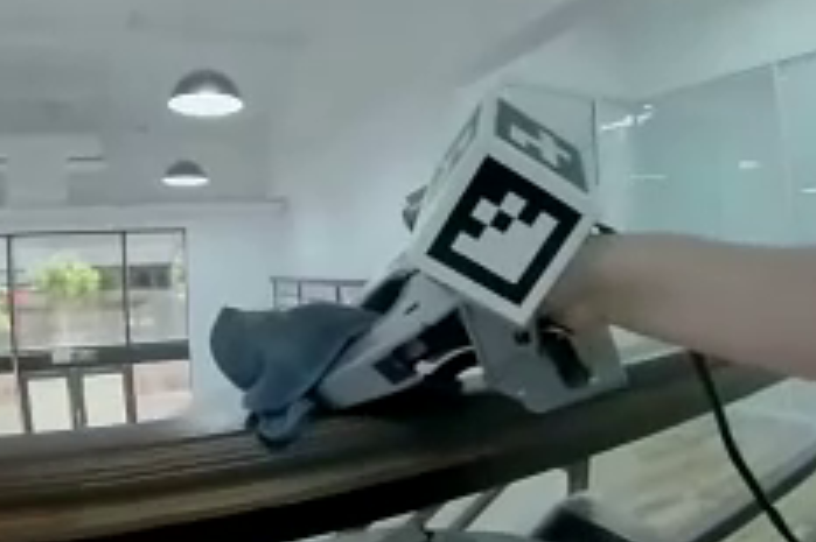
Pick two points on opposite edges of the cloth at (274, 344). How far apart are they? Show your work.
True size ~ 7.2 cm
Endpoints: (225, 309), (320, 376)
Apparent size = sqrt((320 - 225)**2 + (376 - 309)**2) = 116 px
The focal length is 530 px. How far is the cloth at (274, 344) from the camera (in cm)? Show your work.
Depth = focal length * true size / apparent size = 530 * 7.2 / 116 = 32.9 cm
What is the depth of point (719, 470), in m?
2.357
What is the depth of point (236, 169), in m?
6.008
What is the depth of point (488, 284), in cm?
24.4
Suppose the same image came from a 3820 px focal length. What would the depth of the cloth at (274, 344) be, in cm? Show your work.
Depth = focal length * true size / apparent size = 3820 * 7.2 / 116 = 237.1 cm
